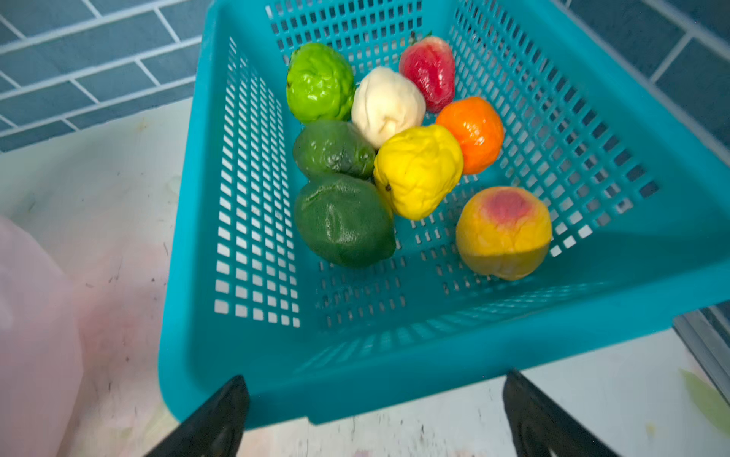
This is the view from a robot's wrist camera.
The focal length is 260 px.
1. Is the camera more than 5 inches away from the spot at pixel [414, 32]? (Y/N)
Y
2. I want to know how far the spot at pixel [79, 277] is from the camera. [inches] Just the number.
10.3
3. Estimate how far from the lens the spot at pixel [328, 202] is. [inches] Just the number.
7.1
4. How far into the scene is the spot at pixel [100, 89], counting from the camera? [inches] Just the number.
14.2
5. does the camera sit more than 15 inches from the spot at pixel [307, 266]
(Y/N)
N
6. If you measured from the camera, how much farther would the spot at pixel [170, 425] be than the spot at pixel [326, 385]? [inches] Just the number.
3.7
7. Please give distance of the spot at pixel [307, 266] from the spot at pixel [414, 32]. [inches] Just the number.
10.7
